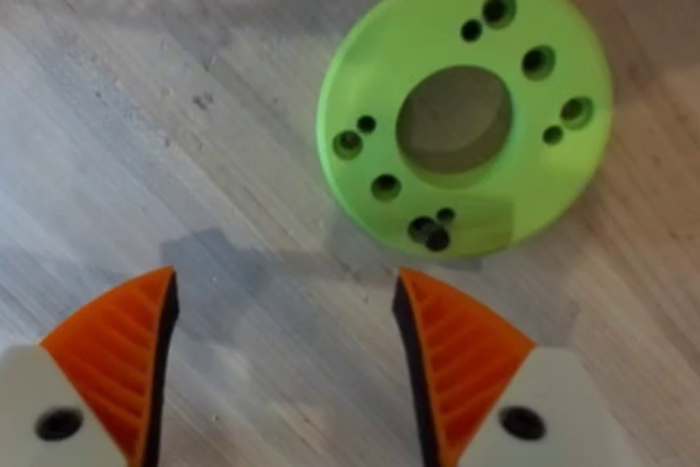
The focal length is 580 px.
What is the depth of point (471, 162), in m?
0.203
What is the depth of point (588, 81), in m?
0.174
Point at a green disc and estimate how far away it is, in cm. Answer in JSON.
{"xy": [444, 214], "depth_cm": 20.3}
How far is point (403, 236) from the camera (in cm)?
20.4
